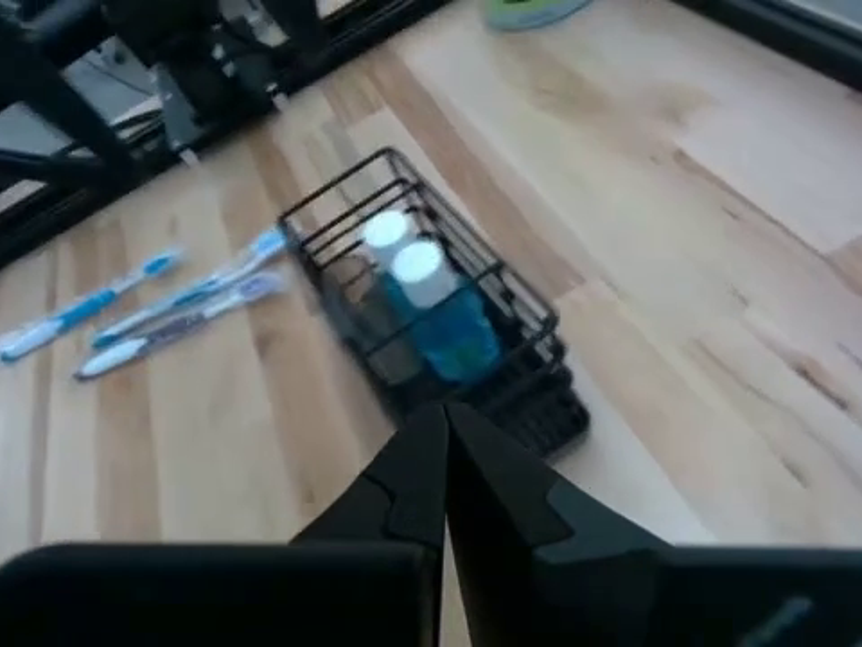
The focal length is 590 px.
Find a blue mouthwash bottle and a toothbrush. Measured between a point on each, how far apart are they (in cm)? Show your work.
Blue mouthwash bottle: at (453, 335), depth: about 28.2 cm
Toothbrush: at (38, 333), depth: about 50.0 cm
Difference across the image: about 33.3 cm
Depth difference = 50.0 - 28.2 = 21.8 cm
Distance = sqrt(difference across the image^2 + depth difference^2) = sqrt(33.3^2 + 21.8^2) = 39.8 cm
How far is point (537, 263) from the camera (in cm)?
35.8
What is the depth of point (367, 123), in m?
0.510
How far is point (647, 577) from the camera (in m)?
0.038
